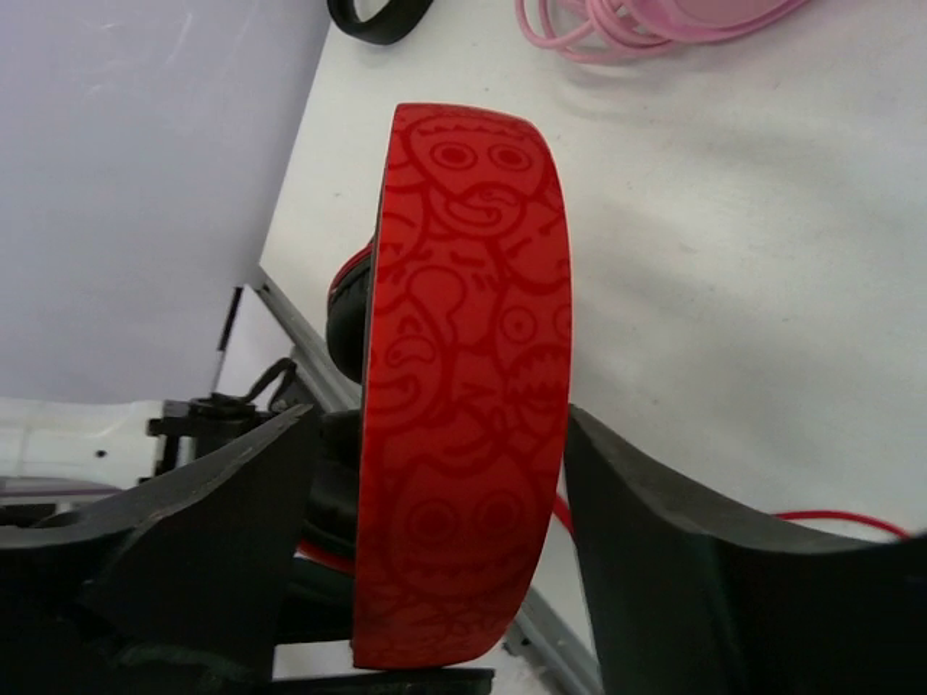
- How far must I translate sideways so my jaws align with the red headphones at (x=464, y=362) in mm? Number only. Use signs: + is right.
= +6
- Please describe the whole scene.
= Two dark gripper fingers are on either side of a curved item decorated with cartoon faces, which has dark padded parts behind it. Beyond it is a pale tabletop with a coiled cord and part of a black ring-shaped object near the top edge. A plain, pale grey-lilac area fills the upper left.
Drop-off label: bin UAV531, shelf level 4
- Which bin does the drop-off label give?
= The label gives bin UAV531.
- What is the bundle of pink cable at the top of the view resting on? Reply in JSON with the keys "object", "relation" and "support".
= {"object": "pink cable", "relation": "on", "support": "white surface"}
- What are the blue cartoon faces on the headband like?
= The headband's cartoon faces are red with darker red outlines, not blue.
